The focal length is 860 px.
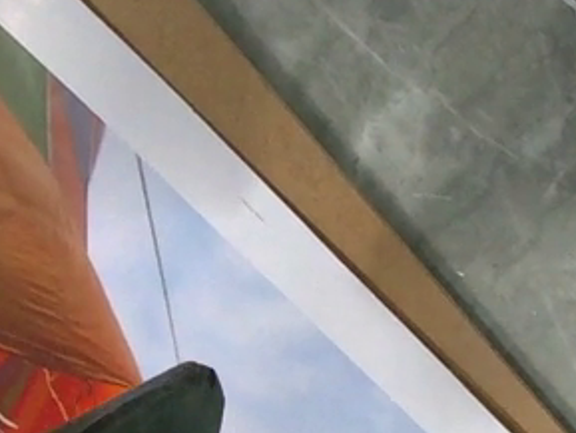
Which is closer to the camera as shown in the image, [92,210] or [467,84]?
[467,84]

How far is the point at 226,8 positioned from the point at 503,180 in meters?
0.066

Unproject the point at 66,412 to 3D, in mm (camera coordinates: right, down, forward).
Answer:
(-52, 48, 221)

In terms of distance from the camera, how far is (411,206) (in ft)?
0.615

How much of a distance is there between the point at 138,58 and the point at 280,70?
0.091ft

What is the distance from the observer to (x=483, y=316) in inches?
7.58

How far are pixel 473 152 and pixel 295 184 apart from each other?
38mm

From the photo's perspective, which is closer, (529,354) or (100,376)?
(529,354)

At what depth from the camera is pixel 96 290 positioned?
0.207 m

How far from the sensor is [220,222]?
0.194 metres

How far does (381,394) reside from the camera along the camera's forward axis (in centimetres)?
19.9

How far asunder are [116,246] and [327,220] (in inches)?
1.87

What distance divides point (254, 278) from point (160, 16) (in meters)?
0.057

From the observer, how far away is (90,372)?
21.5 centimetres

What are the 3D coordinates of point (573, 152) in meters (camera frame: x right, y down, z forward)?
(0.059, -0.014, 0.174)

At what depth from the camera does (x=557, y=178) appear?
0.177 meters

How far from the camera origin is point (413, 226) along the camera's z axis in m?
0.189

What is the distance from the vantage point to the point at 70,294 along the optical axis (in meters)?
0.209

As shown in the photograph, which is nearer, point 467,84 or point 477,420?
point 467,84

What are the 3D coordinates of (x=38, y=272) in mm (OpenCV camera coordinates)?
(-54, 13, 208)

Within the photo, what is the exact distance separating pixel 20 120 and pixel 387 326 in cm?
8.7
